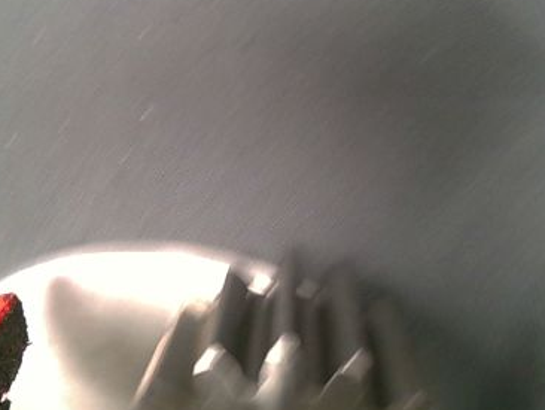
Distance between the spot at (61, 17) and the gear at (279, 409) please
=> 0.080 m.
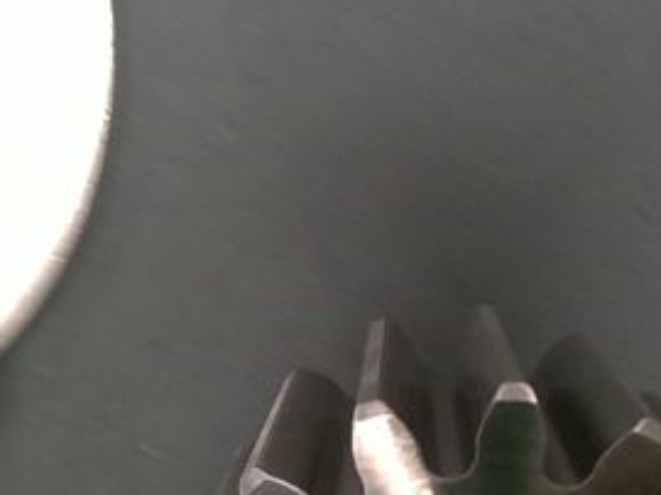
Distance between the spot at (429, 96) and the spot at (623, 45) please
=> 0.032 m.
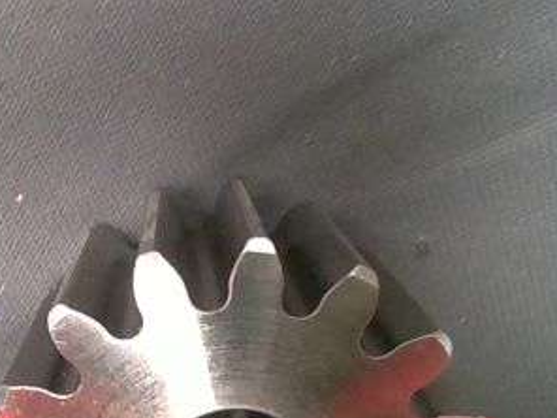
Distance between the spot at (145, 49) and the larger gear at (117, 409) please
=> 0.048 m.
